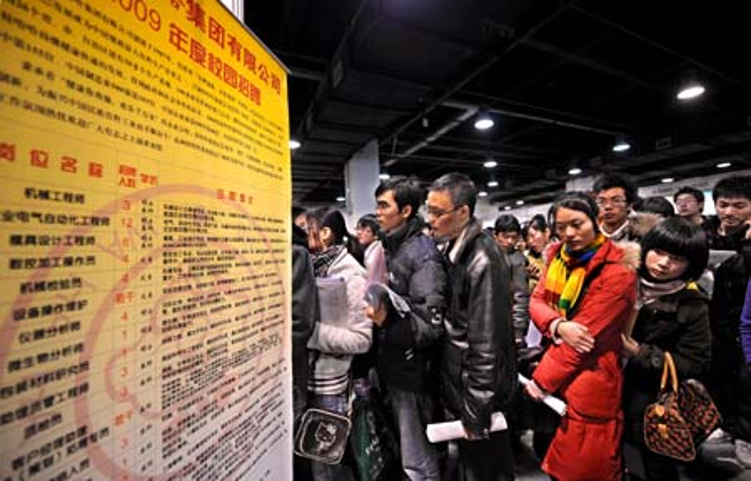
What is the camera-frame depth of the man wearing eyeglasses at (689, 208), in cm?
256.6
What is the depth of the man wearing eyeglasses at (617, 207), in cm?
196.9
